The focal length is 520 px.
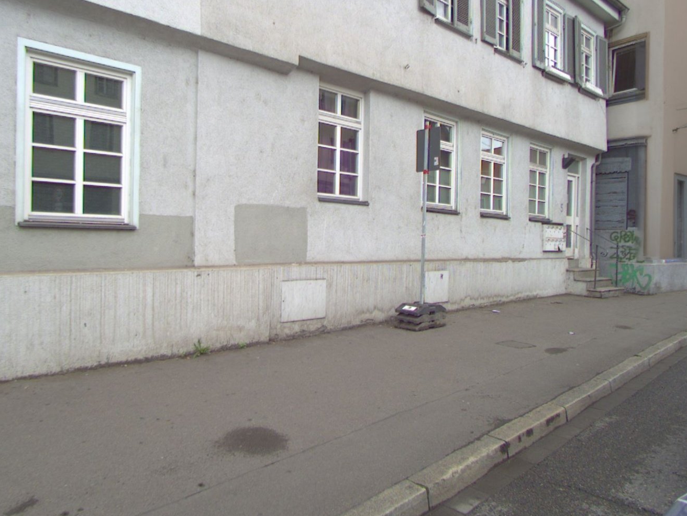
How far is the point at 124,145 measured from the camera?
5.31 metres

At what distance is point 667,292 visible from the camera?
14.2 metres

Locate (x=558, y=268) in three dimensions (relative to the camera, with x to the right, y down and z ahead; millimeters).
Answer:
(4995, 228, 13012)

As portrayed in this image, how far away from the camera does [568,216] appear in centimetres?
1346

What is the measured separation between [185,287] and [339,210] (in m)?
2.76

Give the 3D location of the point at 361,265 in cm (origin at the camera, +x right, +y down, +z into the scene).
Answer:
(25, 10, 784)

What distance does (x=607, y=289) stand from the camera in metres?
12.9

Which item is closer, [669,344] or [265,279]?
[265,279]

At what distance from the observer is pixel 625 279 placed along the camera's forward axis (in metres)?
14.9

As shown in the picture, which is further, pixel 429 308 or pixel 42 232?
pixel 429 308

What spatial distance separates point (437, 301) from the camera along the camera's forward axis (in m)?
8.18

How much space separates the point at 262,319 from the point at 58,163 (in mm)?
2910

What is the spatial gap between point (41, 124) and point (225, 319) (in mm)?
2822

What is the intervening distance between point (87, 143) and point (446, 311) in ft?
18.4

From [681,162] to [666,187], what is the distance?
1.37 meters

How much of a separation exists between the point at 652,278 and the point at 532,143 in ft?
17.3

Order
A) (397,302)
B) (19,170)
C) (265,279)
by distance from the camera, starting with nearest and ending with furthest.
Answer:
(19,170), (265,279), (397,302)

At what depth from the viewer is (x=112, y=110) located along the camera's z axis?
17.0 feet

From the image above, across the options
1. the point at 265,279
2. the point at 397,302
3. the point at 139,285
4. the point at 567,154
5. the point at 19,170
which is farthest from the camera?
the point at 567,154

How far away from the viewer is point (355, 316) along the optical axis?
25.5 feet

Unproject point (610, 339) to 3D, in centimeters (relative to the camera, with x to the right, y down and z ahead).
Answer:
(359, 106, 767)

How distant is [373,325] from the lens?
7.93 meters
